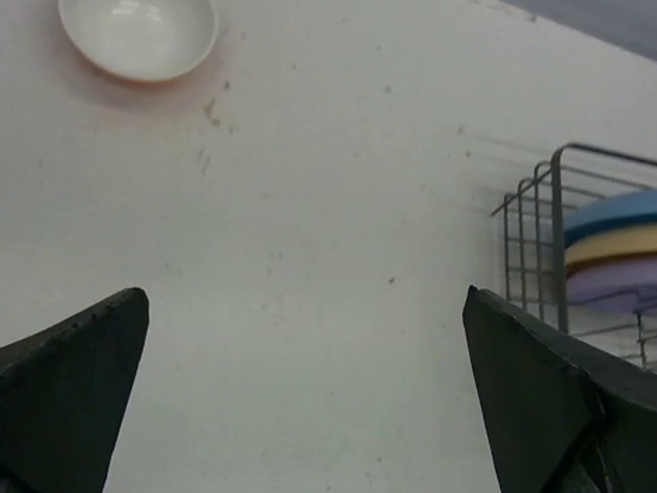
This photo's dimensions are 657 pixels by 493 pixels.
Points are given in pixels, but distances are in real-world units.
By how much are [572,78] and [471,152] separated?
7.68 inches

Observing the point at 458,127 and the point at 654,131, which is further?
the point at 654,131

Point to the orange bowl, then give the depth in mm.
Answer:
(138, 13), 462 mm

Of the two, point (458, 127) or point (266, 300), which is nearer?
point (266, 300)

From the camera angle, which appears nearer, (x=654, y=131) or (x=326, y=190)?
(x=326, y=190)

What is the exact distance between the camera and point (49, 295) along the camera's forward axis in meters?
0.397

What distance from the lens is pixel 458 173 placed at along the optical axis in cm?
55.4

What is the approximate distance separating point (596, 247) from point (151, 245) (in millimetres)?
367

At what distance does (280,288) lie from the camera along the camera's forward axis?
461mm

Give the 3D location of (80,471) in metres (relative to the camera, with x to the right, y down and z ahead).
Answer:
(-0.050, 0.045, 0.109)

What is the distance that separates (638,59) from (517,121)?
9.64 inches

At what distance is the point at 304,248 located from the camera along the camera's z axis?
1.561 feet

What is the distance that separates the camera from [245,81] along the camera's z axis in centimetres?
49.0

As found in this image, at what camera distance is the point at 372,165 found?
1.701ft

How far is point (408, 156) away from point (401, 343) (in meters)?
0.182

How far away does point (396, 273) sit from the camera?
0.503 meters

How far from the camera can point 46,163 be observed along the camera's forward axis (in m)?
0.415

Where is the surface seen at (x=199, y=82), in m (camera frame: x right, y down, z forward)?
(-0.113, -0.143, 0.474)
